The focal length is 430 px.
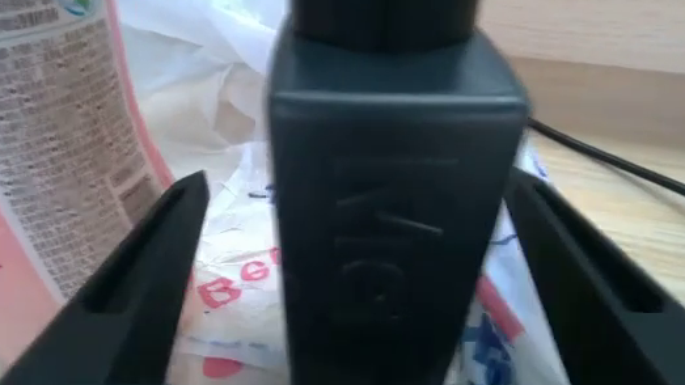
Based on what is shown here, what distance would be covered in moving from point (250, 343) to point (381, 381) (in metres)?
0.059

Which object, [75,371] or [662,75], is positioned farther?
[662,75]

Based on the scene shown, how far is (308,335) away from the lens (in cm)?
7.6

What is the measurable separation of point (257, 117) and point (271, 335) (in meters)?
0.126

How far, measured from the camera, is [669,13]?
1.026ft

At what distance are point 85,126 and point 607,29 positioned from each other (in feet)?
1.198

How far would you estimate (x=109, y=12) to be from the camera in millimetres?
83

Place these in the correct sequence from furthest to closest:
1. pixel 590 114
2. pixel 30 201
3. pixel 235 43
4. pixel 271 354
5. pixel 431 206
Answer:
1. pixel 590 114
2. pixel 235 43
3. pixel 271 354
4. pixel 30 201
5. pixel 431 206

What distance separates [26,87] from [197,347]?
3.50 inches

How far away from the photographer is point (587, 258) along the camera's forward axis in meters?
0.095

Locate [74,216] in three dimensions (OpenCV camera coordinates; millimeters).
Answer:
(-56, 5, 87)

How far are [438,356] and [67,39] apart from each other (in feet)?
0.293

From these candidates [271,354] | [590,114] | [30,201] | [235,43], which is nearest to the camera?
[30,201]

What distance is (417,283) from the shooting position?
6.9cm

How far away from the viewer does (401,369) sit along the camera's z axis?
3.31 inches

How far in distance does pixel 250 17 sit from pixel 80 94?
135mm

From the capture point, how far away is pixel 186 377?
0.404ft

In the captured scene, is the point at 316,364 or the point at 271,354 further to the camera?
the point at 271,354

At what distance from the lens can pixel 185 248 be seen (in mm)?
103

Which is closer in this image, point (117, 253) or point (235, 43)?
point (117, 253)

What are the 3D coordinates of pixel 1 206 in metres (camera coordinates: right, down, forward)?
(-0.065, 0.003, 0.078)

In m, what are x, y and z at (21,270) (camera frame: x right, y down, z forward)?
(-0.067, 0.016, 0.085)

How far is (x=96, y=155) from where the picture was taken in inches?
3.39
